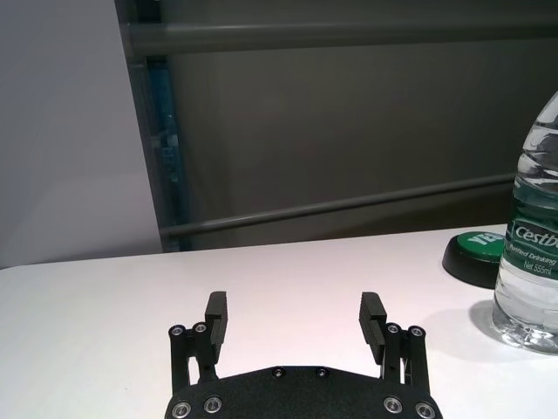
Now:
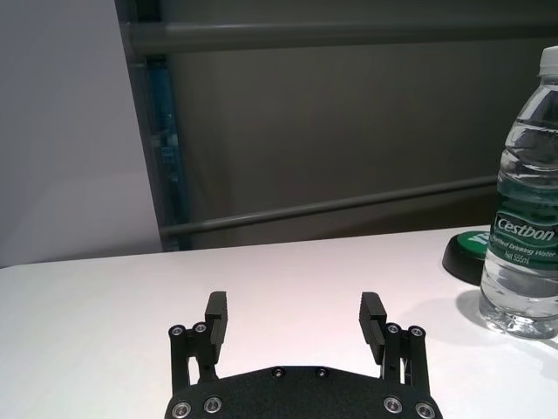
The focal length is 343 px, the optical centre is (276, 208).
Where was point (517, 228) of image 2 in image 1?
[538, 237]
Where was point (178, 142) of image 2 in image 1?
[178, 143]
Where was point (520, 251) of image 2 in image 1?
[542, 261]
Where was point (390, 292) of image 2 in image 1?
[398, 301]
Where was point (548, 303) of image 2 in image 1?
out of view
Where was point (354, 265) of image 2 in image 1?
[360, 272]
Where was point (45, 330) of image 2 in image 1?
[40, 339]
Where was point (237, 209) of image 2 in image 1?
[238, 210]
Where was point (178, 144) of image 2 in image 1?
[178, 144]
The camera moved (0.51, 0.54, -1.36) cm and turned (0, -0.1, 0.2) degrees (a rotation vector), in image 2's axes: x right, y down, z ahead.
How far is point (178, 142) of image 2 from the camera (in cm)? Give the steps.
Same point in image 1: (178, 143)
Lens distortion: small
Corrected for the turn = (178, 143) rotated by (0, 0.1, -0.2) degrees = (178, 143)
Shift in y = 143 - 142 = 1 px, too small to triangulate
Depth ≈ 85.2 cm
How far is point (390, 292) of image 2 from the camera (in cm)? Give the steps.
Same point in image 1: (398, 301)
Lens distortion: small
Corrected for the turn = (398, 301) rotated by (0, 0.1, -0.2) degrees = (399, 301)
Shift in x = 399 - 390 = 9 px, too small to triangulate
Depth ≈ 36.9 cm
